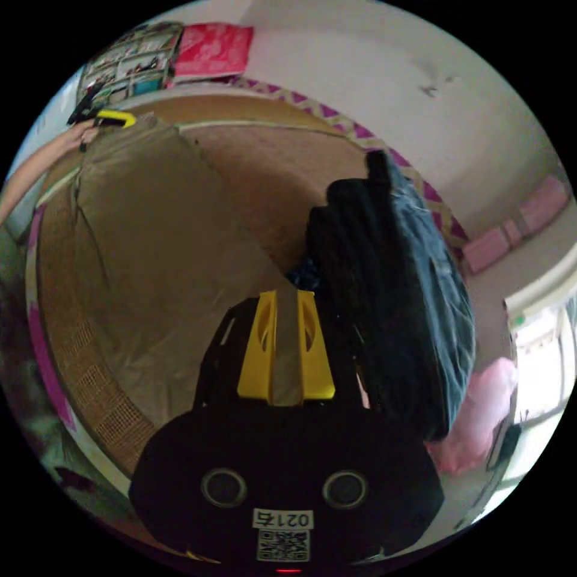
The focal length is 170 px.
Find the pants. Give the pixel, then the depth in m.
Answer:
[150, 240], 0.238 m

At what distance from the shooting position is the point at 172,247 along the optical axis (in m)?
0.250

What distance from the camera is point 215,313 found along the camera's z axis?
0.805ft

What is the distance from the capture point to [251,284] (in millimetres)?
283

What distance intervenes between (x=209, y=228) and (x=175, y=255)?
0.081 meters

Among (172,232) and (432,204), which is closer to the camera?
(172,232)

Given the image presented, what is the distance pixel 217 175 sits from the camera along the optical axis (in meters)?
0.341

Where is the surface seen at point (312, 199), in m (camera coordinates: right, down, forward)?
(0.058, -0.263, 0.434)

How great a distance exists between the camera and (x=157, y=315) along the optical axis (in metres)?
0.210

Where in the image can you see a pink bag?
[478, 415]

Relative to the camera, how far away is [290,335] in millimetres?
274

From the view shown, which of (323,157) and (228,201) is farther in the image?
(323,157)

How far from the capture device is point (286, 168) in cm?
46.0

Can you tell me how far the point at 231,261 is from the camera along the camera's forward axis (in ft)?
0.932

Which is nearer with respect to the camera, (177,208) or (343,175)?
(177,208)

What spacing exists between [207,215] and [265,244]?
0.134 meters

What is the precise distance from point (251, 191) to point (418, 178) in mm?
1543

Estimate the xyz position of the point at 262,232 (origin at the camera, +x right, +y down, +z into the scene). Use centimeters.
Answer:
(-5.9, -12.1, 32.7)

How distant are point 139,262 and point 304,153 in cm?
70.3
